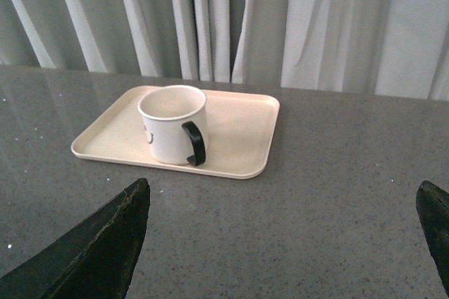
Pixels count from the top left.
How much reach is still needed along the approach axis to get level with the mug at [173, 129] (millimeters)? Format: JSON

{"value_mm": 286}

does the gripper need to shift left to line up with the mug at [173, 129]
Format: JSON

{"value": true}

